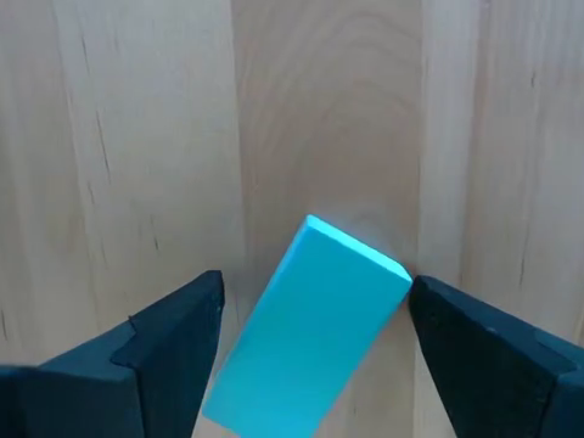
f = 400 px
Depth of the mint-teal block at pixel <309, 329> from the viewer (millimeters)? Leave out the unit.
99
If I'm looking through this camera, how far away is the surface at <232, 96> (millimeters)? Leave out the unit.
104
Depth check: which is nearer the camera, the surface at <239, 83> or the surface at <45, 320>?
surface at <239, 83>
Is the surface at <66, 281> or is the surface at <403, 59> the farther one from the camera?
surface at <66, 281>
